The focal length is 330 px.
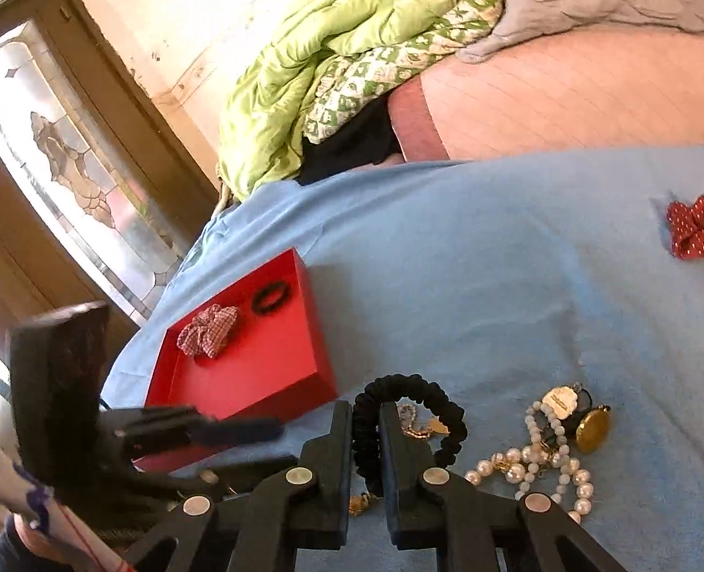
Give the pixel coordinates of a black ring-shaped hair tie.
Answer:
(268, 298)

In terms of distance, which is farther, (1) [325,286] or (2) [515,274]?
(1) [325,286]

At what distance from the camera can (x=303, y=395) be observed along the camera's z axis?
0.815 ft

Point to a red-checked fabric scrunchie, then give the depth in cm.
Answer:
(207,329), 38.5 cm

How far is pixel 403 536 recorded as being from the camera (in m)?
0.06

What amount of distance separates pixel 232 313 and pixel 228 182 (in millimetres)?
553

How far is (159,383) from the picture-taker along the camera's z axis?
0.37 meters

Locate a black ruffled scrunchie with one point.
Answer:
(410,417)

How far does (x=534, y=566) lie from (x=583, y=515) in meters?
0.12

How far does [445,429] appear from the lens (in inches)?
7.41

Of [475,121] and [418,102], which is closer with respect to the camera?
[475,121]

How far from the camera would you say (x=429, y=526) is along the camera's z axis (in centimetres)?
5.9

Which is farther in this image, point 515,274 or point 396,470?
point 515,274

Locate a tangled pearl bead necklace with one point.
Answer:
[534, 460]

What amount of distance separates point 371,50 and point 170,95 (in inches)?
38.67

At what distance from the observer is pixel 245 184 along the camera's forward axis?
748 mm

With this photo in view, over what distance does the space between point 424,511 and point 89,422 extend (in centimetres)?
17.3

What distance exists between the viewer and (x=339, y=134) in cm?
64.9

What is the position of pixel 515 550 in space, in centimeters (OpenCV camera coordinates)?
(3.9, 6.1, 5.2)

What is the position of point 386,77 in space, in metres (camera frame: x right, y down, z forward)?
(0.059, -0.381, 0.512)

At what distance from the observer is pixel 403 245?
38.6 centimetres
